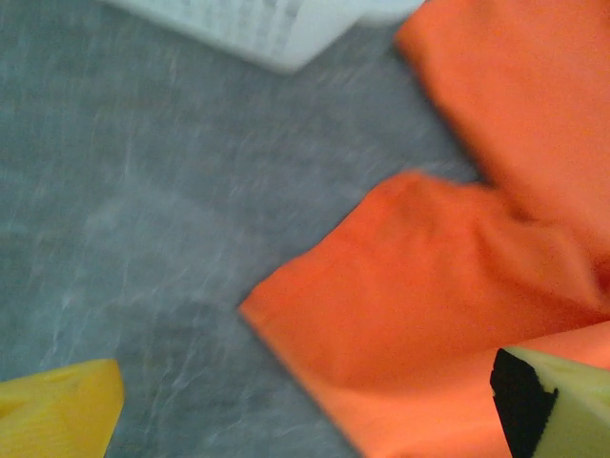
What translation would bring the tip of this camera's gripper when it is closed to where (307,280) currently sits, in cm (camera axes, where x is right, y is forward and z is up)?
(0.3, 12.3, 0.6)

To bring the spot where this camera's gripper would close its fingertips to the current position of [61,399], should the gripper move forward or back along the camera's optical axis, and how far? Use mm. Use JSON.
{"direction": "back", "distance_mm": 21}

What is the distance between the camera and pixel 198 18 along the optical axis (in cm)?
20.5

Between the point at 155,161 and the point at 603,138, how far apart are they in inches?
13.86

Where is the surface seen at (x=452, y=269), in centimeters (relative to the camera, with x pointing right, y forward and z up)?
(9.5, 23.5, -2.5)

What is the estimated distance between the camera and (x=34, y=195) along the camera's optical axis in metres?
0.193

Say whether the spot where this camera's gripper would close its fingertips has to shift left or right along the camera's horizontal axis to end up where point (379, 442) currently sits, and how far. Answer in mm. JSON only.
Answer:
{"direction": "right", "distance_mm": 40}

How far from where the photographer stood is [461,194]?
25.6 centimetres

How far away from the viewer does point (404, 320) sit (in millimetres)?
218

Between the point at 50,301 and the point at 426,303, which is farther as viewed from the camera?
the point at 426,303

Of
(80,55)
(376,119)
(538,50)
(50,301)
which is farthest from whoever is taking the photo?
(538,50)

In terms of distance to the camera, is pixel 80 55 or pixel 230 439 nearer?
pixel 230 439

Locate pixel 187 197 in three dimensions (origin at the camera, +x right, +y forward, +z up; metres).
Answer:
(-0.065, 0.214, 0.018)

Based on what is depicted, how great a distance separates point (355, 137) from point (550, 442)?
20.9 centimetres

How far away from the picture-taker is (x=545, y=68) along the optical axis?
318 mm

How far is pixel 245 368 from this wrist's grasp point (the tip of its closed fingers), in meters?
0.120

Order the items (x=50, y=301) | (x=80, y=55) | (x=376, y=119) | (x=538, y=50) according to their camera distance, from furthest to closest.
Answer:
(x=538, y=50) → (x=376, y=119) → (x=80, y=55) → (x=50, y=301)

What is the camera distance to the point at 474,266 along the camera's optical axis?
0.779 feet

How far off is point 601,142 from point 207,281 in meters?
0.334

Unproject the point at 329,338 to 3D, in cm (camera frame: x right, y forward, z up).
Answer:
(1.6, 20.8, -6.0)

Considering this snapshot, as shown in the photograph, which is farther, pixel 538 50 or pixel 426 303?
pixel 538 50

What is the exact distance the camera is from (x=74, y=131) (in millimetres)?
205

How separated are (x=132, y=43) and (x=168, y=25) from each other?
1.00 inches

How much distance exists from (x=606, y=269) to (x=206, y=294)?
0.832 feet

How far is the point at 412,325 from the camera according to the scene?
21.7cm

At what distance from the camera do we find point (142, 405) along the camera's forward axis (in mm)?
185

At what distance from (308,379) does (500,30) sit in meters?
0.317
